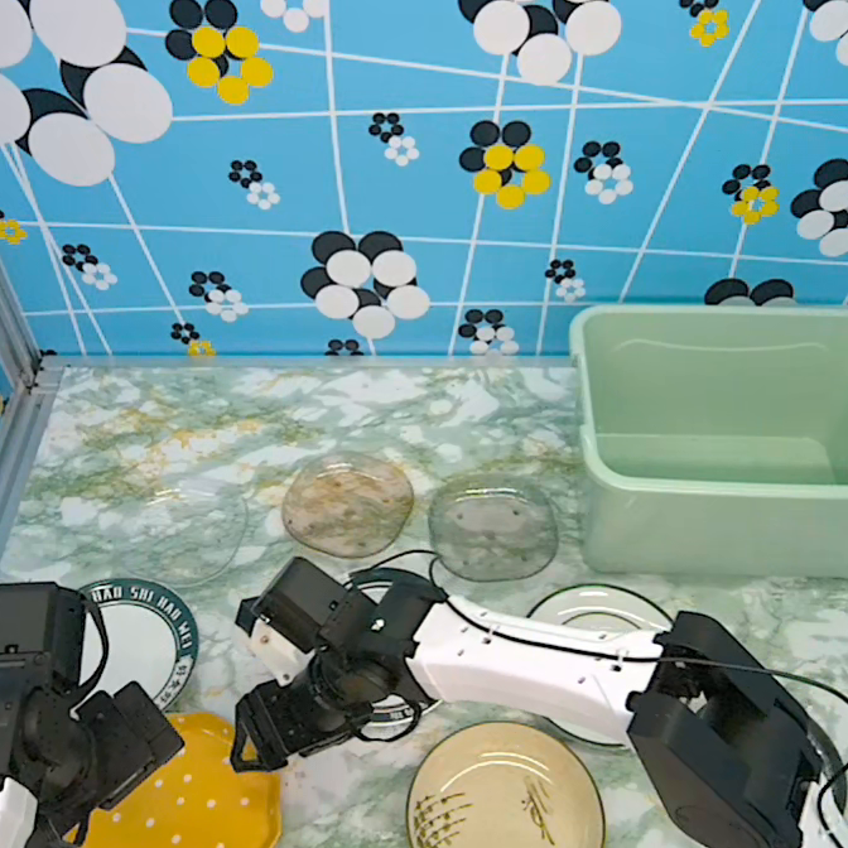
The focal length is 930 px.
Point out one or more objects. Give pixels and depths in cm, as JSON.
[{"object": "beige bamboo pattern plate", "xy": [506, 820], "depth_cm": 85.5}]
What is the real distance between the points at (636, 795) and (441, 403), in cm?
52.7
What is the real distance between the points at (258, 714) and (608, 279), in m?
0.701
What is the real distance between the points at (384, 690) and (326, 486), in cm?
46.0
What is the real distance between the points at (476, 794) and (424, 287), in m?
0.618
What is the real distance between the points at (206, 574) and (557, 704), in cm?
53.7
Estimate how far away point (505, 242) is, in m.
1.132
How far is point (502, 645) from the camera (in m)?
0.617
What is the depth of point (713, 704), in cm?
60.3
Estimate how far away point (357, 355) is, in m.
1.272
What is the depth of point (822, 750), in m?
0.885
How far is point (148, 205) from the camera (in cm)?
109.2
